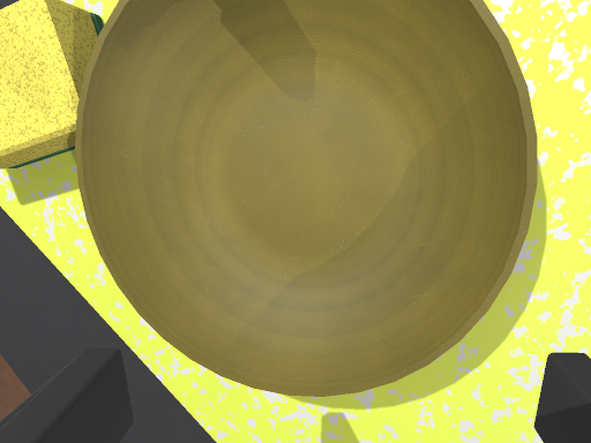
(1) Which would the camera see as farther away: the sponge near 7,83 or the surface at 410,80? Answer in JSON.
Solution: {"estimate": "sponge near 7,83"}
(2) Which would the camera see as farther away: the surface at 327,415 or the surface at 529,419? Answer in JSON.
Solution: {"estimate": "surface at 327,415"}
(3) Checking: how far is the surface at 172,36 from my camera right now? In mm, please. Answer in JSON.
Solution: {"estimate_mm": 173}
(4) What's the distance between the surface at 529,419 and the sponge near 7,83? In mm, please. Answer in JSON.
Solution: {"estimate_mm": 285}
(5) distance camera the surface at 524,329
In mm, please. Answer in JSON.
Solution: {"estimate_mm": 172}
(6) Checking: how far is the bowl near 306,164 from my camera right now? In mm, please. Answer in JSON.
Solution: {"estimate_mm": 185}
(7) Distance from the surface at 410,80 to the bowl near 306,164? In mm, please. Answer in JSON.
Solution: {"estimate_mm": 58}
